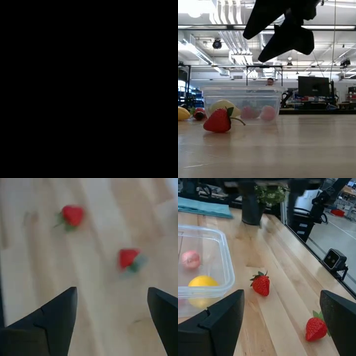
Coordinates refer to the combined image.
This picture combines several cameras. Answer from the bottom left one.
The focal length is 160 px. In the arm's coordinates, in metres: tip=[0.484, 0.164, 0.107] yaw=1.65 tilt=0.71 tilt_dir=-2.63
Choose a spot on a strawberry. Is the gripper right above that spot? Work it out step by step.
Strawberry: pixel (128, 258)
Where the gripper would land: (138, 303)
Error right in the picture ≈ -0.007 m
Error up in the picture ≈ 0.053 m
Picture right, in the arm's axes = (cos(yaw), sin(yaw)) = (cos(1.65), sin(1.65)) = (-0.079, 0.997)
Picture up, in the arm's axes = (-sin(yaw), cos(yaw)) = (-0.997, -0.079)
Move = error right * picture right + error up * picture up = -0.007 * (-0.079, 0.997) + 0.053 * (-0.997, -0.079) = (-0.052, -0.011) m
New position = tip + move = (0.484, 0.164) + (-0.052, -0.011) = (0.432, 0.153) m
Length of the move = sqrt((-0.052)^2 + (-0.011)^2) = 0.053 m
Lined up (within 0.02 m)? 0.053 >= 0.02, so no
